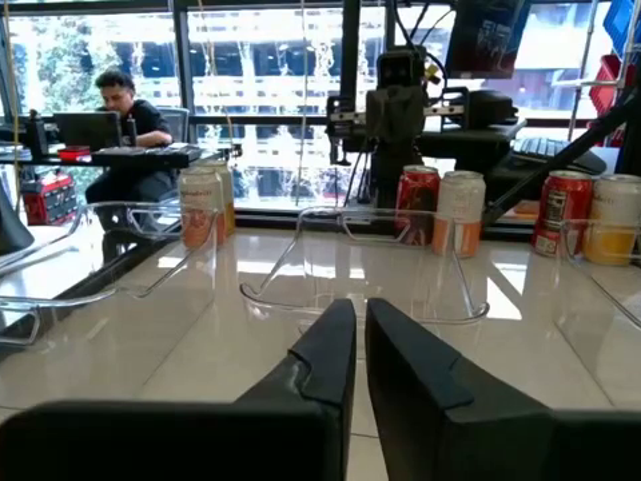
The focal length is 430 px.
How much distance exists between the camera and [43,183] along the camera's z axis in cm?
310.0

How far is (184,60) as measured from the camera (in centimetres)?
318.8

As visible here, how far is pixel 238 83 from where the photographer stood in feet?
10.68

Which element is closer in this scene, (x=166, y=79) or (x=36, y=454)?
(x=36, y=454)

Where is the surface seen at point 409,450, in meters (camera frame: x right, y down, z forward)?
(0.014, 0.034, 0.069)

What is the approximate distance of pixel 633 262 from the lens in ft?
2.12

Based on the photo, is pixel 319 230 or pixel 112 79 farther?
pixel 112 79

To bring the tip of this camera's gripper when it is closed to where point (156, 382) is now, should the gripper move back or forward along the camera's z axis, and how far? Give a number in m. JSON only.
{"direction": "forward", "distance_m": 0.254}

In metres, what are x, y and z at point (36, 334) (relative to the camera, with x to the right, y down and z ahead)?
(-0.287, 0.095, 0.423)

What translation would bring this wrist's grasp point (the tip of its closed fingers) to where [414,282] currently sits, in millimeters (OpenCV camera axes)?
(115, 35, 457)

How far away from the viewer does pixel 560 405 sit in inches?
13.79

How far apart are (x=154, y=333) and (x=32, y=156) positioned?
2.30m

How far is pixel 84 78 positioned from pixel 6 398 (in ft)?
11.53

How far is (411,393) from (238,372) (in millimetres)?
341

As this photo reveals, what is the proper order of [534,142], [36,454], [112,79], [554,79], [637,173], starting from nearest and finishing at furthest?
[36,454] → [637,173] → [534,142] → [112,79] → [554,79]

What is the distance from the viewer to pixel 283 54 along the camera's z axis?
10.454 ft

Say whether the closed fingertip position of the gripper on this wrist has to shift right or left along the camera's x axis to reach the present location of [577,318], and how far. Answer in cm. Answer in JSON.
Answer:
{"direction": "right", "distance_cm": 27.8}

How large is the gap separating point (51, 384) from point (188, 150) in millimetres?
2087

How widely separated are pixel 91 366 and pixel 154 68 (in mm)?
3304

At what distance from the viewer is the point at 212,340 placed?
0.43 m

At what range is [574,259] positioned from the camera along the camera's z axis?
65.2cm

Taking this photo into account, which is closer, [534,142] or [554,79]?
[534,142]

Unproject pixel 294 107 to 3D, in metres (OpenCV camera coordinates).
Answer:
(-0.203, -1.013, 3.303)

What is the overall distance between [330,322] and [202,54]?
3504 mm

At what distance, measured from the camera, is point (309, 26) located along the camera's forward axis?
310.4 cm

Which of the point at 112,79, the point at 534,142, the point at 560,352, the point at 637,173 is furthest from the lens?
the point at 112,79

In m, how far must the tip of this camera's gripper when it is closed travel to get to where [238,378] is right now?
0.29
